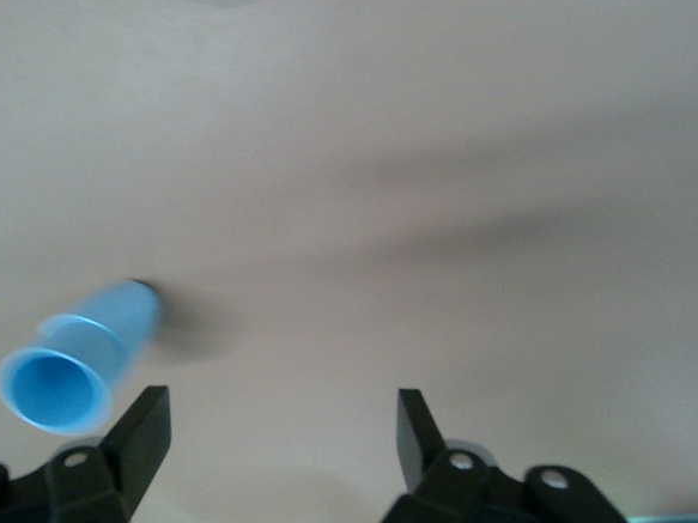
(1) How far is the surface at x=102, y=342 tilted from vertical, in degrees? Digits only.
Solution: 7
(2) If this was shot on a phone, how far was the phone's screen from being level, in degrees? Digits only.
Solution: 22
